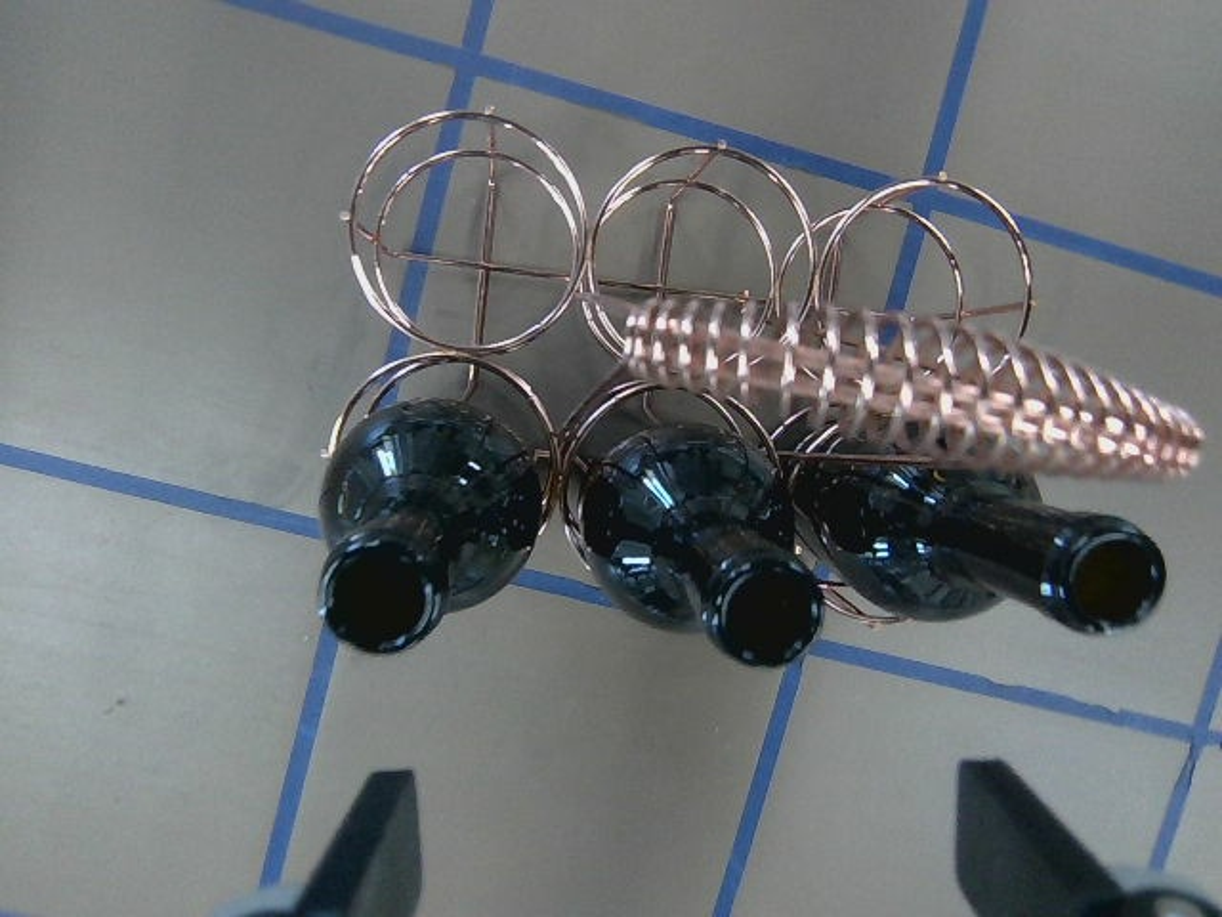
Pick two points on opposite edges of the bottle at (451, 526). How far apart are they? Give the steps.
Physical size ≈ 6.9 cm
Edges: (323, 526), (537, 526)
Size in the image = 537 - 323 = 214 px
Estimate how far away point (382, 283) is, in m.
0.433
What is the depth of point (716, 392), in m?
0.138
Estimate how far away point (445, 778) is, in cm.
46.5
